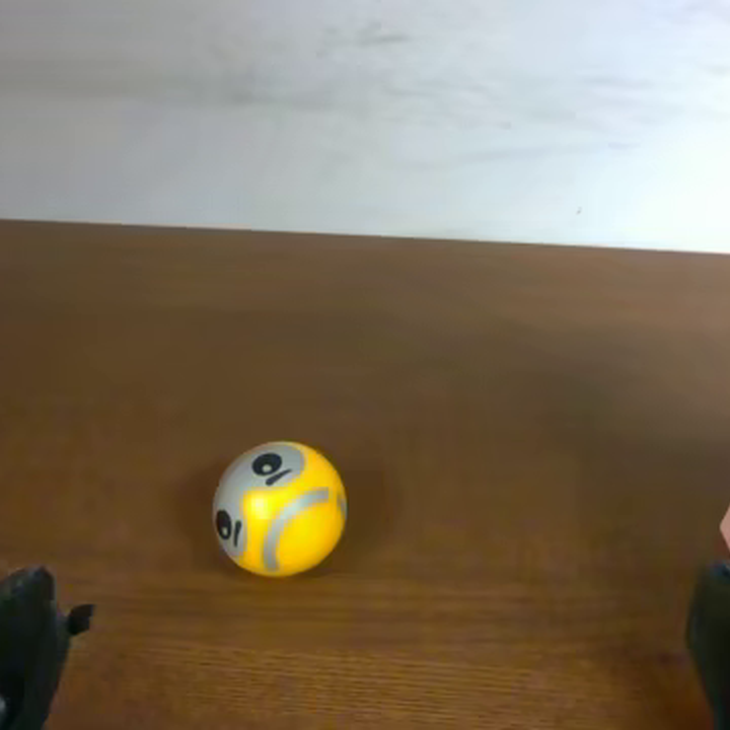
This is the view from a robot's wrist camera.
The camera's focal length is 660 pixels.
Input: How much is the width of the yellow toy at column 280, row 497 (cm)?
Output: Roughly 5.7 centimeters.
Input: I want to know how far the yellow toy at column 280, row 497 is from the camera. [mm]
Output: That's 274 millimeters.
